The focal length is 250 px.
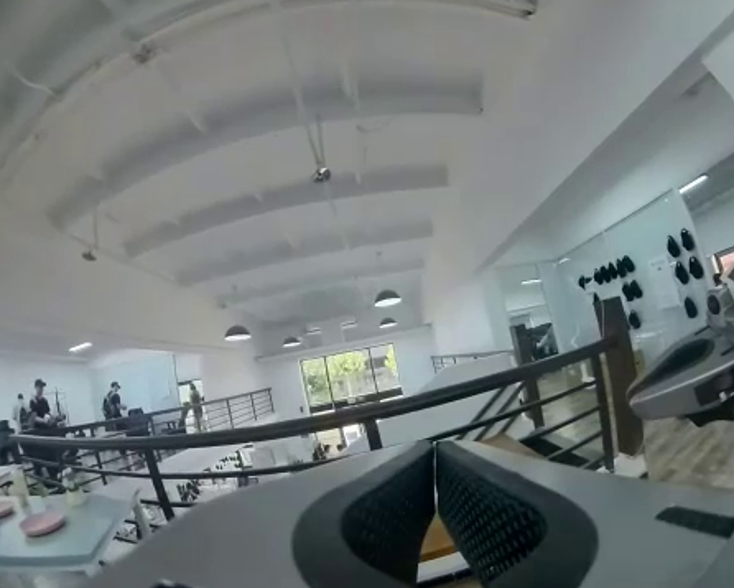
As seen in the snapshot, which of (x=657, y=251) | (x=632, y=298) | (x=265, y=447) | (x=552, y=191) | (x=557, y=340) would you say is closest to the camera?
(x=552, y=191)

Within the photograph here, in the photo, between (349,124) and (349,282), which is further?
(349,282)

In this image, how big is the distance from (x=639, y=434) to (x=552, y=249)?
12.251ft

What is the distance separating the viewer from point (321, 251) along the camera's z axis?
5122mm

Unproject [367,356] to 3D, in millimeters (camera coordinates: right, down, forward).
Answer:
(-10, 1610, 6359)

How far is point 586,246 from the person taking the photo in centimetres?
301.3

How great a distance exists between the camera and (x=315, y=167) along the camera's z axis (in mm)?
3383

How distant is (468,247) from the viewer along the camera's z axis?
359.3cm

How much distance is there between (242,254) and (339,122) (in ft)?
10.991

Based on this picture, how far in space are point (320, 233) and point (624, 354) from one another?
4832 millimetres

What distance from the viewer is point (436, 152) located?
323.6cm

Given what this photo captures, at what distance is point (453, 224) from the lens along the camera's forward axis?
398.9cm

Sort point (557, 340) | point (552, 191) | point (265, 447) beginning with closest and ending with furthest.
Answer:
point (552, 191)
point (557, 340)
point (265, 447)

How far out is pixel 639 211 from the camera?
6.458 feet

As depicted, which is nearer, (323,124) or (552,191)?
(552,191)

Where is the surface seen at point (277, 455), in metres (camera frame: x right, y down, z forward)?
(-2.655, 4.285, 6.067)

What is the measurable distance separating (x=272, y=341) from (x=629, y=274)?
7786 millimetres

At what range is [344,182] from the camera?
369.7 centimetres

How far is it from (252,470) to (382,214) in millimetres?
4220

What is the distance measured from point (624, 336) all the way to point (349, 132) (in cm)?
339.9

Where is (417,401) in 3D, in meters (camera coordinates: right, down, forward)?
(0.229, 0.521, 1.121)

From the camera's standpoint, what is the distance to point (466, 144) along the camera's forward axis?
2873 millimetres

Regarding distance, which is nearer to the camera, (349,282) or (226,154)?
(226,154)
